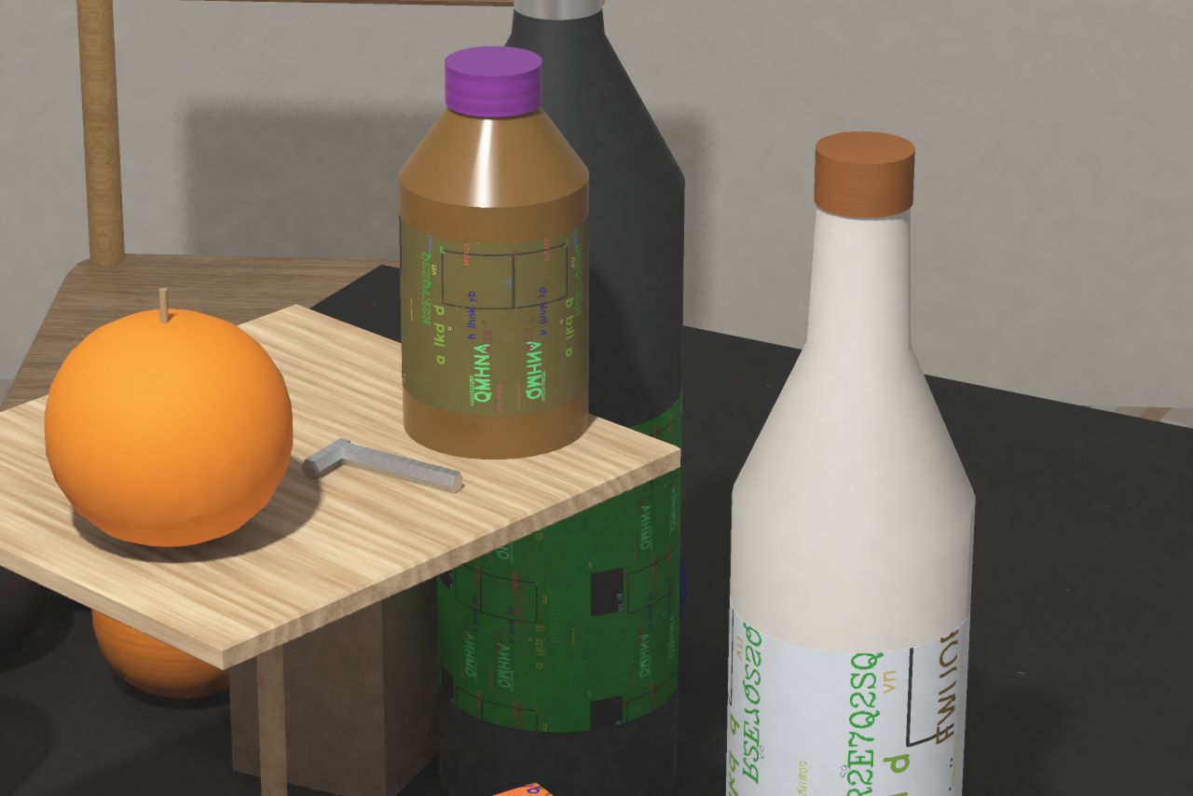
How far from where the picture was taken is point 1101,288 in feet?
12.820

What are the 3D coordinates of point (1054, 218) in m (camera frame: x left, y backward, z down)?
(-0.468, -3.880, -0.183)

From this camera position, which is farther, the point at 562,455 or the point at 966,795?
the point at 966,795

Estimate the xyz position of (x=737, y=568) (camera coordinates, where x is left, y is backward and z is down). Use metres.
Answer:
(-0.044, -1.184, 0.053)

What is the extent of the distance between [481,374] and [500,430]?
0.020m

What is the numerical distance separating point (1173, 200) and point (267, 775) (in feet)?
9.021

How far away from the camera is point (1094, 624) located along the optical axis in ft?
4.988

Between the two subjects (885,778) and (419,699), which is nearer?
(885,778)

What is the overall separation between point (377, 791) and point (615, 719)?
95mm

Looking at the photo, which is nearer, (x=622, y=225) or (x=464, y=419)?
(x=464, y=419)

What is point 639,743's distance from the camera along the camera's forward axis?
136.5 centimetres

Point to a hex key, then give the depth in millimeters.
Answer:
[381,465], 1171 millimeters

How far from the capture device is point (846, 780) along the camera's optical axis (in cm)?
118.3

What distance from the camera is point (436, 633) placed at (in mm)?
1397

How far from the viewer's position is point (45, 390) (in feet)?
9.221

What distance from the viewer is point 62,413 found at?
1099 mm

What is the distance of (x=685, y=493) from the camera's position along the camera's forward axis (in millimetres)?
1635

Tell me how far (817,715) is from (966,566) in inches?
2.57
